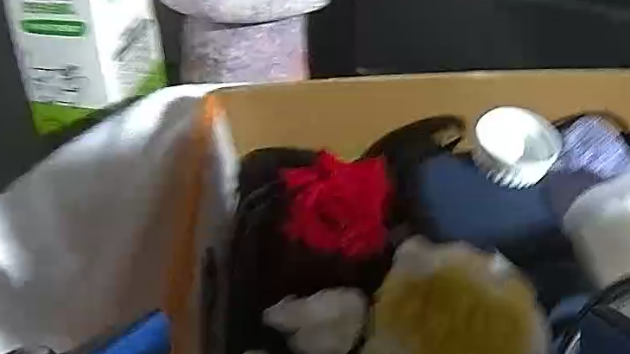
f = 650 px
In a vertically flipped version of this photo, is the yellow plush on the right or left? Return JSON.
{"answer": "right"}
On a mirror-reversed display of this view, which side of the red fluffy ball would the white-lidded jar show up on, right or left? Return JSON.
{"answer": "left"}
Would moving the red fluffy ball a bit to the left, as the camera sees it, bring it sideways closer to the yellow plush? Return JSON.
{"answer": "no"}
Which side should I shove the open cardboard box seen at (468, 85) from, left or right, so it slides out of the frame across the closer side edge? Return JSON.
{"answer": "left"}
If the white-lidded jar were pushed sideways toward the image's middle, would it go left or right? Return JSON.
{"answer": "left"}
